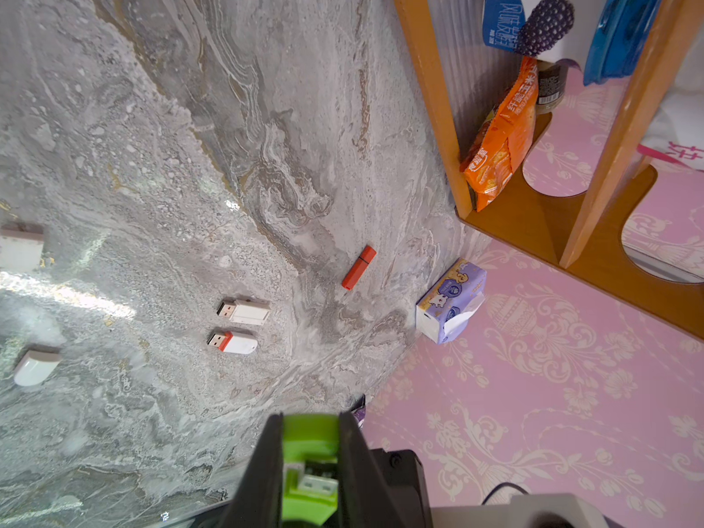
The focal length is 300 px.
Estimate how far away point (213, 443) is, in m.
0.348
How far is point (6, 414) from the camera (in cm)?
18.4
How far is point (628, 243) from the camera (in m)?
0.539
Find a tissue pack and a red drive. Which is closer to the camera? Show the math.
Tissue pack: pixel (452, 302), depth ≈ 53.3 cm
Red drive: pixel (358, 267), depth ≈ 35.0 cm
Compare the depths: 35.0 < 53.3
Closer: red drive
